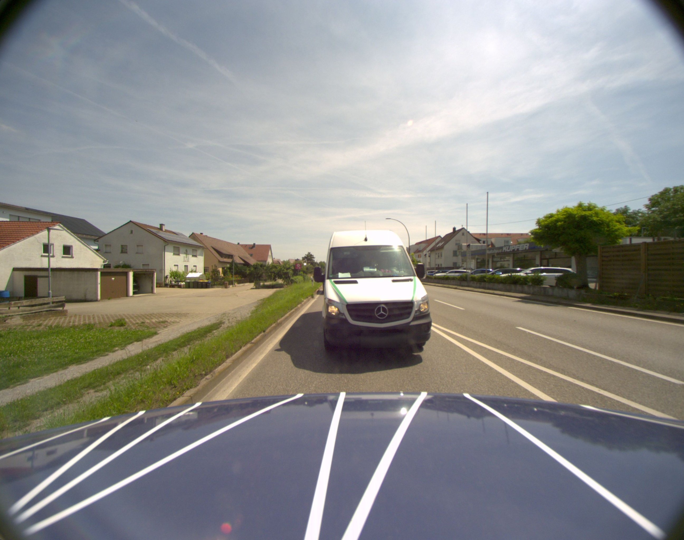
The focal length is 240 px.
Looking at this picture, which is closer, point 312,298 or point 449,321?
point 449,321

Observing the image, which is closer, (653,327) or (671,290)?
(653,327)

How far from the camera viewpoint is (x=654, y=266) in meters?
7.62

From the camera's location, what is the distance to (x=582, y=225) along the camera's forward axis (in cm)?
1034

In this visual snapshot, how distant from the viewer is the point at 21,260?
18452 mm

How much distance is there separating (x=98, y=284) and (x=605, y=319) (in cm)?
2895

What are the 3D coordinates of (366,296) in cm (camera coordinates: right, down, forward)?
(40, 41, 417)

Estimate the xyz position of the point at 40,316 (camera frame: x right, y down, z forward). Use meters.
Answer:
(-13.47, 1.92, 10.69)

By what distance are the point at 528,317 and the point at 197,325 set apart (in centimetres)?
1218

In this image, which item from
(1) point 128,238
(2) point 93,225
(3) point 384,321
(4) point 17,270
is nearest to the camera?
(3) point 384,321

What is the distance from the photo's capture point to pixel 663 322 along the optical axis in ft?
20.8

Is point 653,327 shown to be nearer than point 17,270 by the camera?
Yes

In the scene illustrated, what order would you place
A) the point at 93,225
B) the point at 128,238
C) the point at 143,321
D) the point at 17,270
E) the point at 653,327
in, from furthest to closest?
the point at 93,225 → the point at 128,238 → the point at 17,270 → the point at 143,321 → the point at 653,327

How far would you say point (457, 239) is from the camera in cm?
5748

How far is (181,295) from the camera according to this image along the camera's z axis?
23.9 metres

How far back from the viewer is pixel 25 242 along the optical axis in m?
18.6

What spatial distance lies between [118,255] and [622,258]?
48.3m

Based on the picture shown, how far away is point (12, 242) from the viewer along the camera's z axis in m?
18.1

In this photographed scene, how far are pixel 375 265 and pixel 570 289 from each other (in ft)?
33.7

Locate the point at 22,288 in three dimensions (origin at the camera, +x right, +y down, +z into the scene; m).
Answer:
(-24.19, 1.16, 18.13)

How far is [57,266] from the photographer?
821 inches

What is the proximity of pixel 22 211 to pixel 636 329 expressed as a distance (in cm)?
4979

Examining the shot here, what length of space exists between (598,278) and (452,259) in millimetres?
51017
